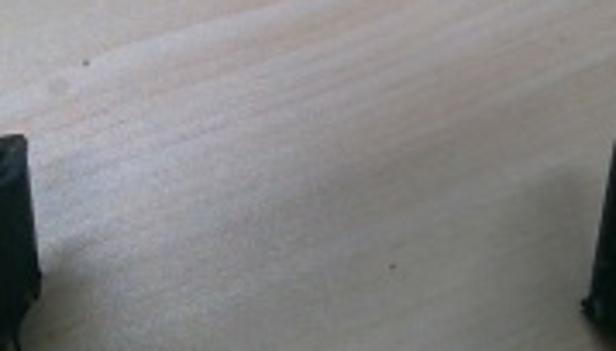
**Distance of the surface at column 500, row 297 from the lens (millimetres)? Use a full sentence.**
The camera is separated from the surface at column 500, row 297 by 108 mm.

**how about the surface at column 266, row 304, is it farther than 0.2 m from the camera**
No.

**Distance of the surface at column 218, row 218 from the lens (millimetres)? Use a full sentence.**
The surface at column 218, row 218 appears at a camera distance of 110 mm.

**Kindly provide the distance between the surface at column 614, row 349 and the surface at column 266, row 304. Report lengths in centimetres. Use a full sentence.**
Taking depth into account, the surface at column 614, row 349 and the surface at column 266, row 304 are 4.8 cm apart.

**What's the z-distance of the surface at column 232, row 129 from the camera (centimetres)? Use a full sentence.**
The depth of the surface at column 232, row 129 is 11.6 cm.

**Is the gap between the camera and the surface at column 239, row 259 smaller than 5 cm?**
No.

